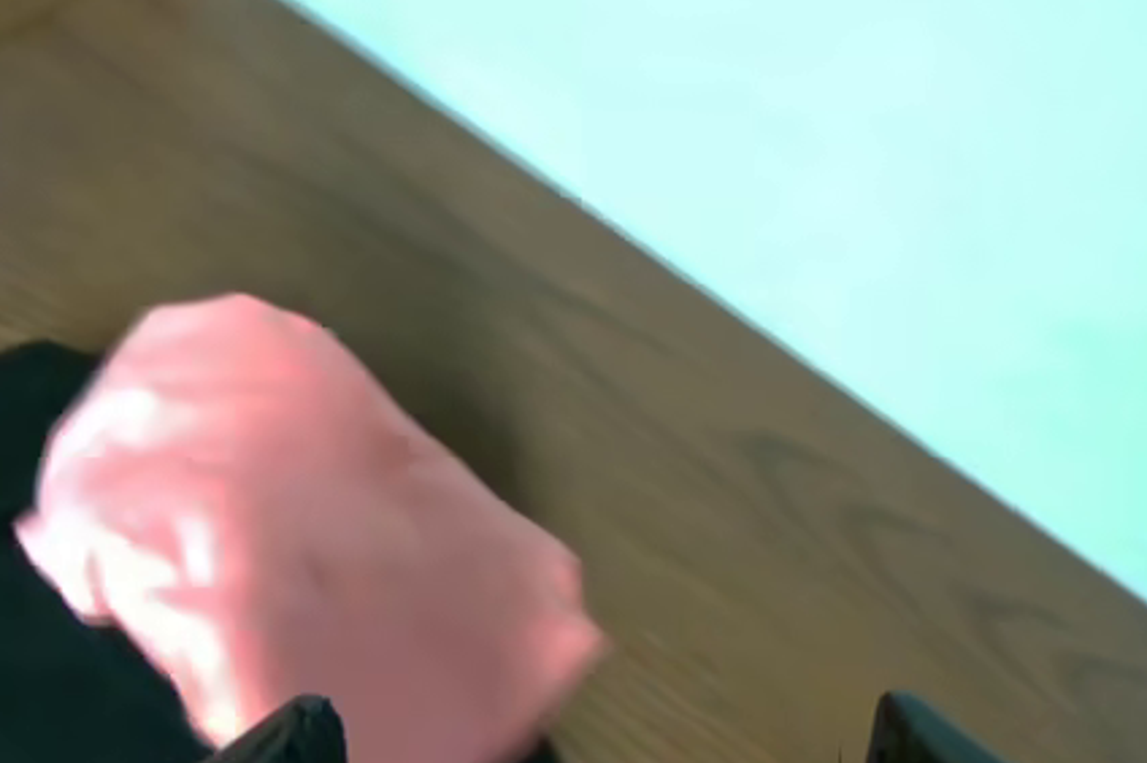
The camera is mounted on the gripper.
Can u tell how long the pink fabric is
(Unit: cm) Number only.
20.1

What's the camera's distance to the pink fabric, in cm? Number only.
28.2

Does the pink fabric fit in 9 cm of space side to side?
nope

